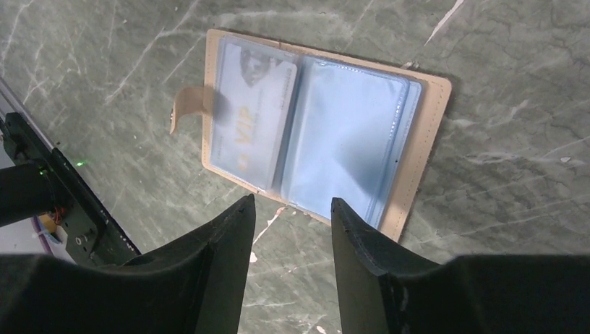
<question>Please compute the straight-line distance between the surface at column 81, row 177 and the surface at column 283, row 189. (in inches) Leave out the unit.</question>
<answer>11.2</answer>
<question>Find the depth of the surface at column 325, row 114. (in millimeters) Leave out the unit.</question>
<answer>182</answer>
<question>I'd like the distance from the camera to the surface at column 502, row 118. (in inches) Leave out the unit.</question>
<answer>5.8</answer>
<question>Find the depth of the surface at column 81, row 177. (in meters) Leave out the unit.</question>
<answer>0.369</answer>
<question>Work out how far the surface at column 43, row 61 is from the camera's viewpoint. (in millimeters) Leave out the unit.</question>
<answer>343</answer>
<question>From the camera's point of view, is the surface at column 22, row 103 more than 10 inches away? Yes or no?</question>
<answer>Yes.</answer>
